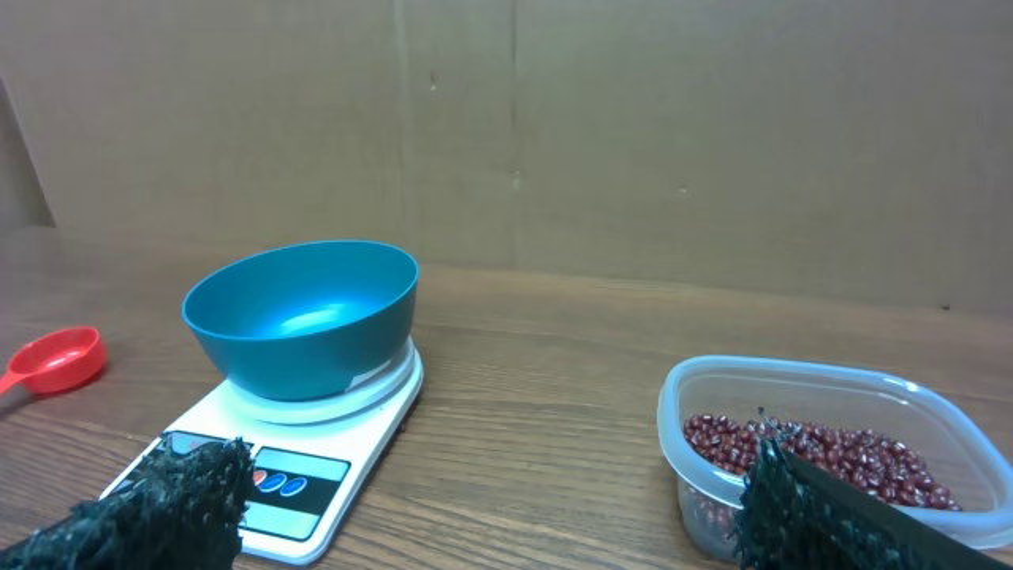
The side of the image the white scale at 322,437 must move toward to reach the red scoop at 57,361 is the left.
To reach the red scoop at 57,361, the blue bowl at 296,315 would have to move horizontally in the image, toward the left.
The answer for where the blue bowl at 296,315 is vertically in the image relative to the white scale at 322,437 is up.
